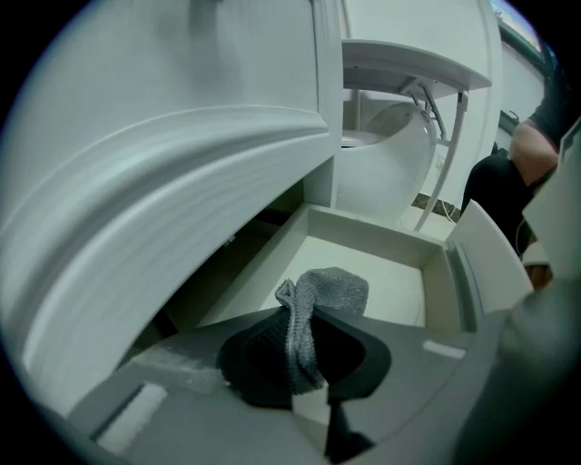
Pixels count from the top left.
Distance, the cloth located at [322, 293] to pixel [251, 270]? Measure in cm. ~7.5 centimetres
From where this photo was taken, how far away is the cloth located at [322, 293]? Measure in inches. It's about 4.4 inches away.
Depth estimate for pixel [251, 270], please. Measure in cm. That's 13.7 centimetres.
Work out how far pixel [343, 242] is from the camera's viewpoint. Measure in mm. Approximately 221 millimetres.
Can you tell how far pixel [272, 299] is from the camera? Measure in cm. Close to 16.6 centimetres.
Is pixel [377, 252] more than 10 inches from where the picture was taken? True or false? false
